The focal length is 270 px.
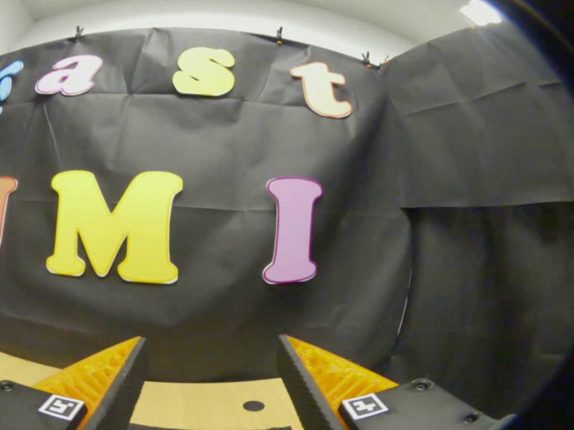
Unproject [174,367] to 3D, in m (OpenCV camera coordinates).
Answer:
(-0.324, 0.553, 0.644)

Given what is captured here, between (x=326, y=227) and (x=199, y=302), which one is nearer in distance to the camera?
(x=199, y=302)

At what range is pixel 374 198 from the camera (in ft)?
3.30

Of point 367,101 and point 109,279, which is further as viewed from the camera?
point 367,101

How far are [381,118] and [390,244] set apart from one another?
0.65 metres

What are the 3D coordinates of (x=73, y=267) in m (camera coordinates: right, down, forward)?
(-0.591, 0.166, 0.545)

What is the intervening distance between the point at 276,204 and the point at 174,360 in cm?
65.2

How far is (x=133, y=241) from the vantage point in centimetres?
63.7

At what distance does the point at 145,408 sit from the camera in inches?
15.29

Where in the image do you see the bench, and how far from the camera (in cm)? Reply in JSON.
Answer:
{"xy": [195, 405], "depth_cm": 45.0}

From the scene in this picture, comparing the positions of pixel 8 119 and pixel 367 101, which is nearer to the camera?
pixel 8 119

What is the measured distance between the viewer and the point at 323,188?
0.90 metres

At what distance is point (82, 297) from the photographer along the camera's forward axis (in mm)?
545

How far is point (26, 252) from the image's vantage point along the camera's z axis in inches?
19.08

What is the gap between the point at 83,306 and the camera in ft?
1.78

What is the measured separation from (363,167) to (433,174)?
11.78 inches

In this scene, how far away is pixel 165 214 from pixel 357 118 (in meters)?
0.87

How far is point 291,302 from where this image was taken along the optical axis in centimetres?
81.4
